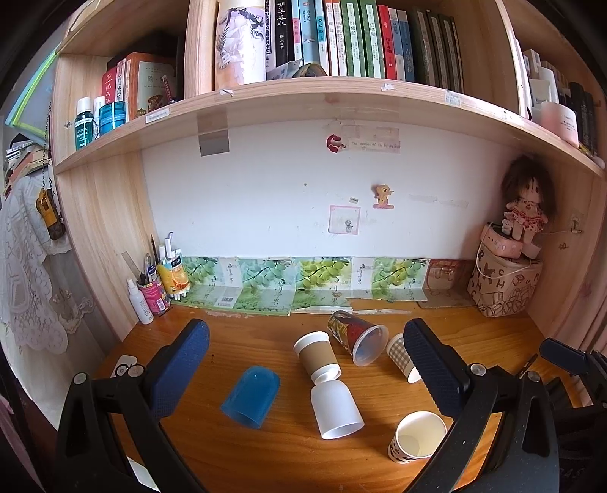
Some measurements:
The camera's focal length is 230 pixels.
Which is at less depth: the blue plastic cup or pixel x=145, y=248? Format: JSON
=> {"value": "blue plastic cup"}
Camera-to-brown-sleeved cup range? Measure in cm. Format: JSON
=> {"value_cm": 37.6}
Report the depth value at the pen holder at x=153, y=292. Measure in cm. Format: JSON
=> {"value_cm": 52.7}
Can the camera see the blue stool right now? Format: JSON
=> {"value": false}
